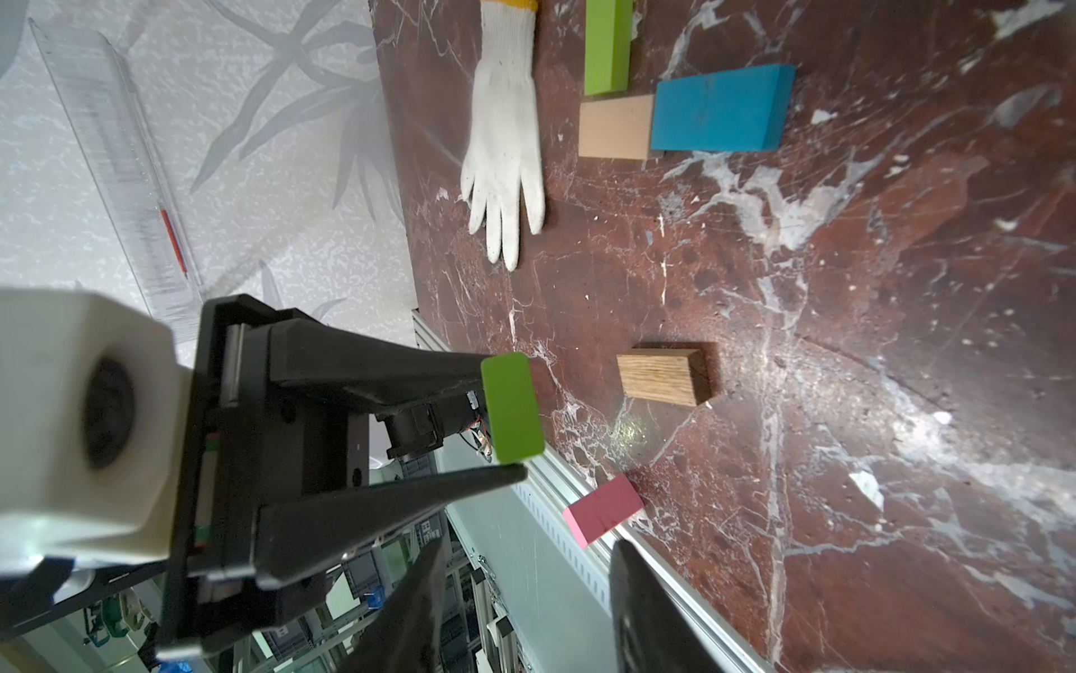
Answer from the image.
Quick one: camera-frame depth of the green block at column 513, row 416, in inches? Approx. 4.4 in.
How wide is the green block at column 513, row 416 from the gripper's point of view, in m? Approx. 0.015 m.
